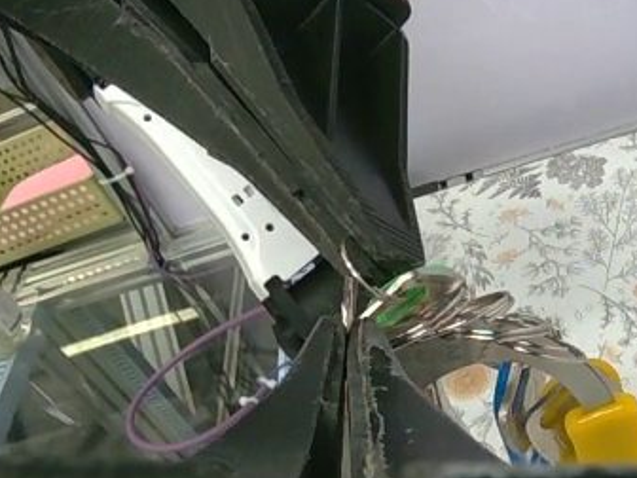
In this picture, how far from the camera is the spot at (501, 135)?

832 millimetres.

Looking at this photo, what's the depth of the spot at (435, 285)?

164 millimetres.

How far apart are the spot at (455, 82) and the spot at (173, 408) in real space, point to point?

442 millimetres.

Kindly provide the distance between the spot at (435, 285) and the spot at (137, 387).

652 millimetres.

